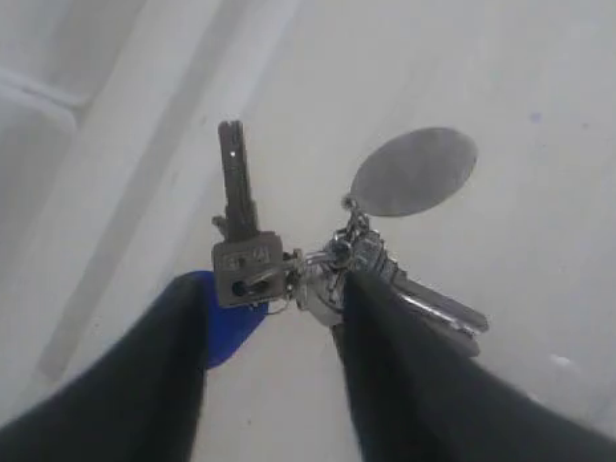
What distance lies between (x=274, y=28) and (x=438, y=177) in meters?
0.106

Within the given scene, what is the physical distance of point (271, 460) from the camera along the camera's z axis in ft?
0.940

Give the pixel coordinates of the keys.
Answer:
[299, 271]

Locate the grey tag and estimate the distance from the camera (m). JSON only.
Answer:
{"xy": [414, 171], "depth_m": 0.283}

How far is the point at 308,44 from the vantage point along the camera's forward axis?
11.91 inches

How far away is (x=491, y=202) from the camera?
27.4cm

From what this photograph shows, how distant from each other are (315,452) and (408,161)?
5.10 inches

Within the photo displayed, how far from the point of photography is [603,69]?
0.268 m

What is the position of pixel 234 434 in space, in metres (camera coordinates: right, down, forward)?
(-0.033, 0.089, 0.292)

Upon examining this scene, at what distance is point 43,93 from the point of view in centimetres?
33.9

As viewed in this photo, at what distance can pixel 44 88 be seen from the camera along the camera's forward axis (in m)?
0.339

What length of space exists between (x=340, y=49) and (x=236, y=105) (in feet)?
0.181

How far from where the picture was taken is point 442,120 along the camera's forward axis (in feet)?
0.927

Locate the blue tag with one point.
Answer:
(232, 329)

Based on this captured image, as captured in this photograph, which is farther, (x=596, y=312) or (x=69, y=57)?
(x=69, y=57)

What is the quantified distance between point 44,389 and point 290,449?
0.417 ft

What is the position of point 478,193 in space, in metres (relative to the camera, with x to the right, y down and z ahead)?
(0.070, -0.016, 0.276)

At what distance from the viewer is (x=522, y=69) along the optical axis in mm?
276
